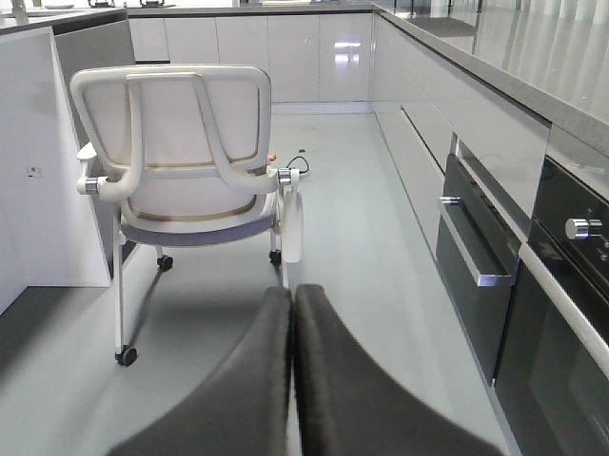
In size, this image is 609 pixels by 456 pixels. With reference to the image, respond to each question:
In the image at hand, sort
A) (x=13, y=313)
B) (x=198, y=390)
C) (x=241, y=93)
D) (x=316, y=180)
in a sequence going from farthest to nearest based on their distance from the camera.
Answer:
(x=316, y=180) > (x=13, y=313) > (x=241, y=93) > (x=198, y=390)

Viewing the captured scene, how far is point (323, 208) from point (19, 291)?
1.307 meters

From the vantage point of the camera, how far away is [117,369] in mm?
1351

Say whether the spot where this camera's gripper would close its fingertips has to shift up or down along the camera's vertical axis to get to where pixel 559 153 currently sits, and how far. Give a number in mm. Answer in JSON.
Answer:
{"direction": "up", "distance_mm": 114}

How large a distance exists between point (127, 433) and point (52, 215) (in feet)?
2.641

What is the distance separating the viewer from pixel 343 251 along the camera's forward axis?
1925mm

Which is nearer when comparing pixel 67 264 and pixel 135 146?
pixel 135 146

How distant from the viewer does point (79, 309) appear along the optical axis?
160.9 cm

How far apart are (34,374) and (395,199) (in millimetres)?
1684

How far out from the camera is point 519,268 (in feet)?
3.066

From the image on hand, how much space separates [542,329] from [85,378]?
1161 millimetres

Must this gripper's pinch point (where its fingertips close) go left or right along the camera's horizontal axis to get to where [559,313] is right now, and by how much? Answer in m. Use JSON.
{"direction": "right", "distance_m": 0.432}

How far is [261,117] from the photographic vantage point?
1069 mm

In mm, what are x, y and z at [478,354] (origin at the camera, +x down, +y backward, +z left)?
(393, -1256, -486)

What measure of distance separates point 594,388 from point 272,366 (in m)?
0.785

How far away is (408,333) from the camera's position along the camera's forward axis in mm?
1452

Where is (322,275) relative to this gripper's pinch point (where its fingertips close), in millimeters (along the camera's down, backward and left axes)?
(230, -1645, -104)

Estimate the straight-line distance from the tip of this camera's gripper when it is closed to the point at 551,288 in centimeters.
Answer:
75.3

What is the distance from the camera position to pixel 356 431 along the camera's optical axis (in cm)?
6.1

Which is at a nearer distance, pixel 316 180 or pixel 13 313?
pixel 13 313

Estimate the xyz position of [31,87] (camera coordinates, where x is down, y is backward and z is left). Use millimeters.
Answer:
(-351, -1399, 773)

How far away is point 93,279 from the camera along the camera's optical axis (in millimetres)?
1722

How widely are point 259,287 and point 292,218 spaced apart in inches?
20.53

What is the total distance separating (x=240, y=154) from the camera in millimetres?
1114

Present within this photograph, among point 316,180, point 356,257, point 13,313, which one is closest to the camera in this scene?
point 13,313

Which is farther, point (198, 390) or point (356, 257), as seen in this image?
point (356, 257)

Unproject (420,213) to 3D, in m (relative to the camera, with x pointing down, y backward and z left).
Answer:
(0.027, -1.999, -0.532)
